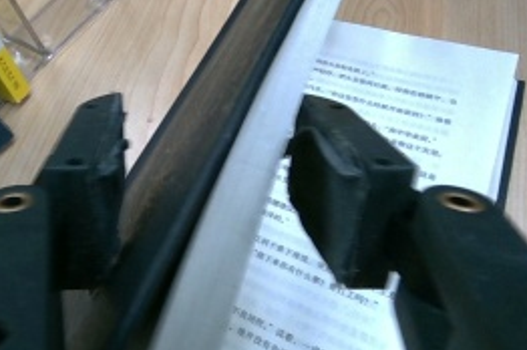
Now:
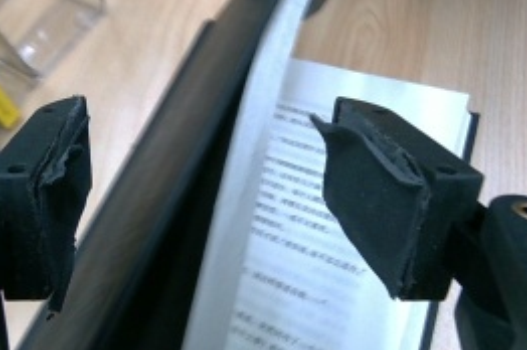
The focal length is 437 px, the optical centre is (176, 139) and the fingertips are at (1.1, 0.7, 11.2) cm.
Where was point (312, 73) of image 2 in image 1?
[350, 34]
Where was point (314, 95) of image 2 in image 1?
[353, 54]
